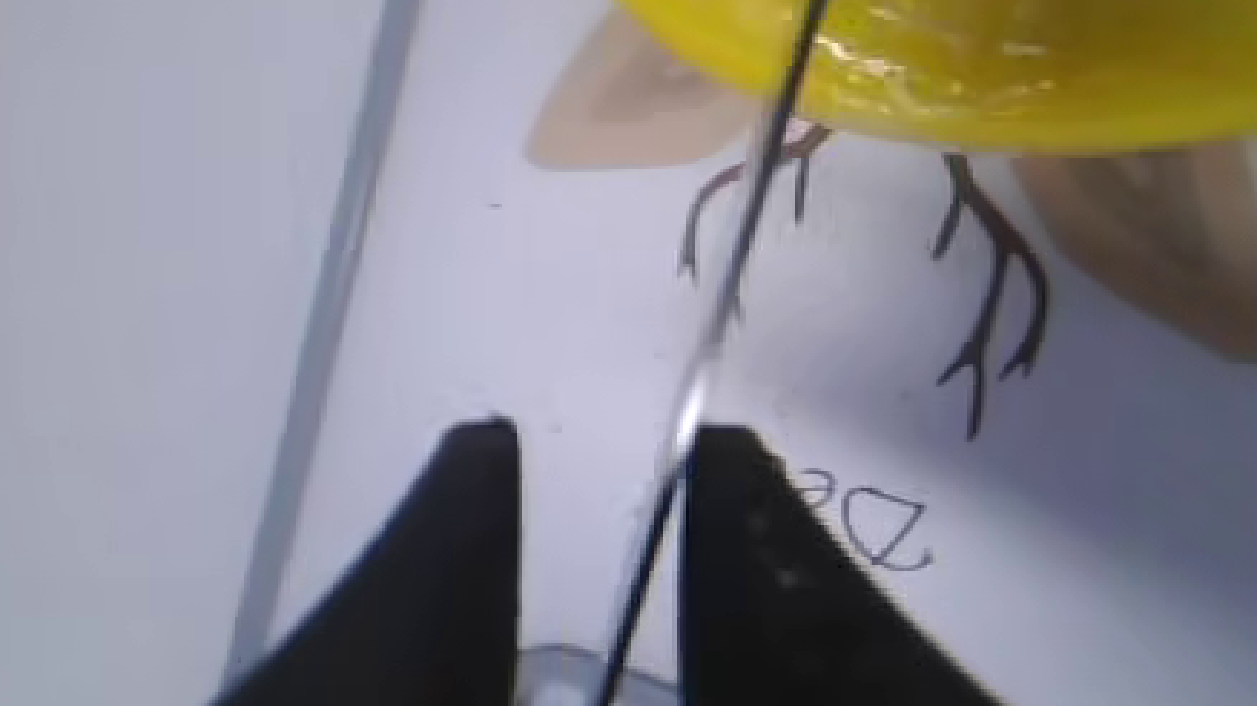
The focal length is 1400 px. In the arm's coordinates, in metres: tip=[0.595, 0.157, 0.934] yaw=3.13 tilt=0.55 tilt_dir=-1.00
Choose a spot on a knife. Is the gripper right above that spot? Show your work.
Knife: at (793, 61)
Spot straight below the gripper: (842, 403)
Gap right in the image ≈ -0.003 m
Gap up in the image ≈ 0.059 m
Image right, in the arm's axes = (cos(yaw), sin(yaw)) = (cos(3.13), sin(3.13)) = (-1.000, 0.012)
Image up, in the arm's axes = (-sin(yaw), cos(yaw)) = (-0.012, -1.000)
Move = gap right * image right + gap up * image up = -0.003 * (-1.000, 0.012) + 0.059 * (-0.012, -1.000) = (0.002, -0.059) m
New position = tip + move = (0.595, 0.157) + (0.002, -0.059) = (0.597, 0.098) m
Distance to move = sqrt(0.002^2 + (-0.059)^2) = 0.059 m
Lined up (within 0.02 m)? 0.059 >= 0.02, so no
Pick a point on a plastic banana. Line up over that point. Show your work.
Plastic banana: at (934, 7)
Spot straight below the gripper: (842, 403)
Gap right in the image ≈ 0.020 m
Gap up in the image ≈ 0.067 m
Image right, in the arm's axes = (cos(yaw), sin(yaw)) = (cos(3.13), sin(3.13)) = (-1.000, 0.012)
Image up, in the arm's axes = (-sin(yaw), cos(yaw)) = (-0.012, -1.000)
Move = gap right * image right + gap up * image up = 0.020 * (-1.000, 0.012) + 0.067 * (-0.012, -1.000) = (-0.021, -0.067) m
New position = tip + move = (0.595, 0.157) + (-0.021, -0.067) = (0.574, 0.090) m
Distance to move = sqrt((-0.021)^2 + (-0.067)^2) = 0.070 m
Lined up before moving (within 0.02 m)? 0.070 >= 0.02, so no
